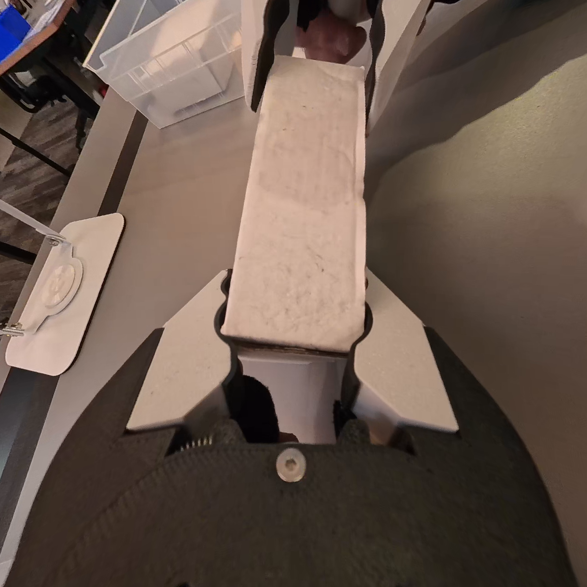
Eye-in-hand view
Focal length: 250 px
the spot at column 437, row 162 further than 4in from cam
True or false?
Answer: true
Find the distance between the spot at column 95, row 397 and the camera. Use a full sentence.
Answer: From the lens, the spot at column 95, row 397 is about 2.6in away.
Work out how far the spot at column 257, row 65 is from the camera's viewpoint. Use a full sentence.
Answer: Looking through the camera, the spot at column 257, row 65 is about 4.8in away.
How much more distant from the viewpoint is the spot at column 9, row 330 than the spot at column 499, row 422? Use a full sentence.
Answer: The spot at column 9, row 330 is farther from the camera than the spot at column 499, row 422 by 10.0in.
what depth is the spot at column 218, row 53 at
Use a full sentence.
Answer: The spot at column 218, row 53 appears at a camera distance of 11.4in.
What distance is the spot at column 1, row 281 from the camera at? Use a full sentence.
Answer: The depth of the spot at column 1, row 281 is 88.0in.
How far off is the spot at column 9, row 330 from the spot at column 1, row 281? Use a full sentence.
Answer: Going straight from the spot at column 1, row 281 to the spot at column 9, row 330 covers 117.9in.
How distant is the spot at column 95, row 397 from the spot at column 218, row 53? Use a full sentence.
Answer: The 3D distance between the spot at column 218, row 53 and the spot at column 95, row 397 comes to 15.1in.
